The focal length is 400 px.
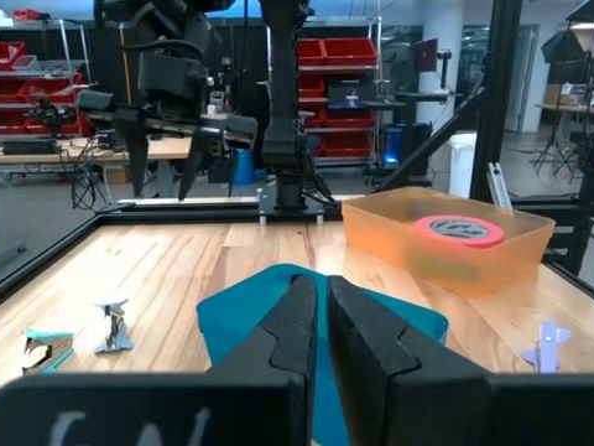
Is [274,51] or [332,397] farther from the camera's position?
[274,51]

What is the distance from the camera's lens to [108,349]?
1.275 feet

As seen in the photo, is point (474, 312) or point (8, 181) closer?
point (474, 312)

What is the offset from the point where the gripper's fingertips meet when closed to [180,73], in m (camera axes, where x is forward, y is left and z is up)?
(0.257, 0.115, 0.157)

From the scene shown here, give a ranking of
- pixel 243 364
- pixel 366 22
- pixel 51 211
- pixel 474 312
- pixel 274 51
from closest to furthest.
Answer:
pixel 243 364, pixel 474 312, pixel 274 51, pixel 51 211, pixel 366 22

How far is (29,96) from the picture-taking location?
4.247m

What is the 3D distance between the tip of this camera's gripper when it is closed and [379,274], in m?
0.459

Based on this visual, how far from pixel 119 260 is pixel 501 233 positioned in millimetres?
550

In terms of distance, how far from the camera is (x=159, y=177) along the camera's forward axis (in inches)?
88.83

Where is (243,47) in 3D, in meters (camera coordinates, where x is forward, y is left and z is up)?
(3.843, 0.519, 1.681)

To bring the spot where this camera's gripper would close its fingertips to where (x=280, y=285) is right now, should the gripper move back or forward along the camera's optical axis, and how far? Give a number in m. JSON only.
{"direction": "forward", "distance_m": 0.304}

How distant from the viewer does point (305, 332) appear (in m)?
0.072

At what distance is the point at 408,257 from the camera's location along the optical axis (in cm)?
55.1

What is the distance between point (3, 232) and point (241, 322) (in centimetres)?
354.6

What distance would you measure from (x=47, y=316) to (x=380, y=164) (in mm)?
3976

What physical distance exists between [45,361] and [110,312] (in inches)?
2.83

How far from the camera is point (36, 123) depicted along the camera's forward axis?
8.214 feet

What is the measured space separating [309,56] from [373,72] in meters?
0.635

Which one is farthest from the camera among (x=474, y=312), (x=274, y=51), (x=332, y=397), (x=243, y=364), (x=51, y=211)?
(x=51, y=211)

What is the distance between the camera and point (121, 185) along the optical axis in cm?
333.1

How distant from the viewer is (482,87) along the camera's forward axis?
2.321ft

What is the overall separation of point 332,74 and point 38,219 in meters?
3.002

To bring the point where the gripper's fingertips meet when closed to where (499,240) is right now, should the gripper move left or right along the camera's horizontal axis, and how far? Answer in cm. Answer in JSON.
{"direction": "right", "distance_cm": 25.7}

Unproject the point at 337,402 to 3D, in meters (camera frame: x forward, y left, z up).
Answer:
(0.262, -0.026, -0.117)

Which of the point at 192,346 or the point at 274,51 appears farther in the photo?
the point at 274,51

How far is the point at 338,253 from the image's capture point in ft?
2.034

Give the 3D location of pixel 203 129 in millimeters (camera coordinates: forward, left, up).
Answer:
(411, 96, 96)
